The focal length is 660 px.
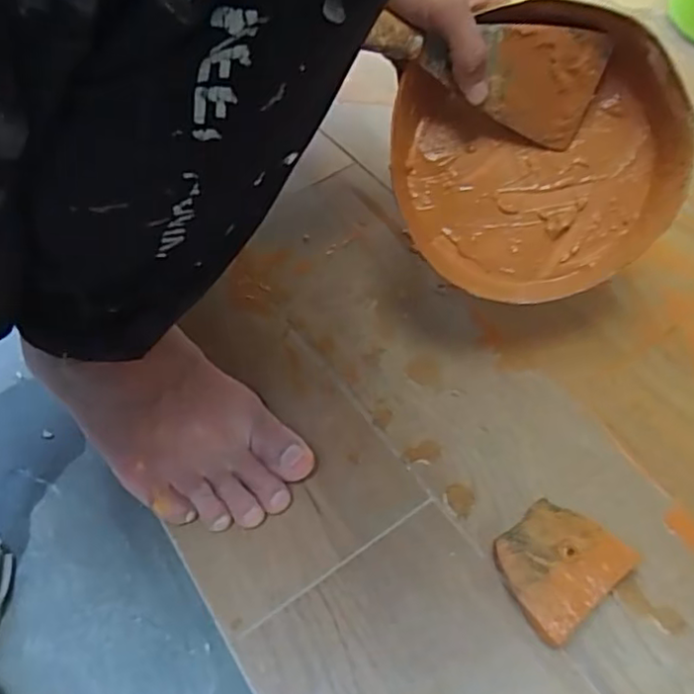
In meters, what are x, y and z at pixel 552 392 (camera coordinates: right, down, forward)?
(0.142, 0.032, 0.454)

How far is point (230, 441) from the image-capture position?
0.429 m

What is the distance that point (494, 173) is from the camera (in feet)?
1.488

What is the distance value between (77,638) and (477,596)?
0.311m

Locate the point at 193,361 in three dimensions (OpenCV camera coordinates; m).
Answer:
(-0.102, 0.010, 0.439)

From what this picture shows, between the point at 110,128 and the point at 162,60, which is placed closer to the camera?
the point at 162,60

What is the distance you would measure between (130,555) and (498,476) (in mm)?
305

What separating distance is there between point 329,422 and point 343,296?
0.373 ft

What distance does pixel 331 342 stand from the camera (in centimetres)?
49.7

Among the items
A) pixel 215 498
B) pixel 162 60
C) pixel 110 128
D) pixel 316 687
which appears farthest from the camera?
pixel 215 498

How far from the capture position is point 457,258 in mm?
462

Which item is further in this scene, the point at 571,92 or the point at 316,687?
the point at 571,92

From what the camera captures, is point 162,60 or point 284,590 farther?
point 284,590

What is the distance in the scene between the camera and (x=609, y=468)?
42.2 centimetres

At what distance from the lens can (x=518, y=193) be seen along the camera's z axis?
1.481ft

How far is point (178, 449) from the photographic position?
16.59 inches

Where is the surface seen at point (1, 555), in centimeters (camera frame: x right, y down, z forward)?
(-27.6, 16.6, 52.5)

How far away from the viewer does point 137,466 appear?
16.44 inches

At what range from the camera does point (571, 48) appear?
40.9 cm

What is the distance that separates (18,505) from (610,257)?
508 mm

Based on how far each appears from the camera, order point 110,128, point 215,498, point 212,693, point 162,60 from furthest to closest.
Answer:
1. point 212,693
2. point 215,498
3. point 110,128
4. point 162,60

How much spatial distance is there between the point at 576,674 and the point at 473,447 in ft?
0.474

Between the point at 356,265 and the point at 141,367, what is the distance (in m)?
0.194
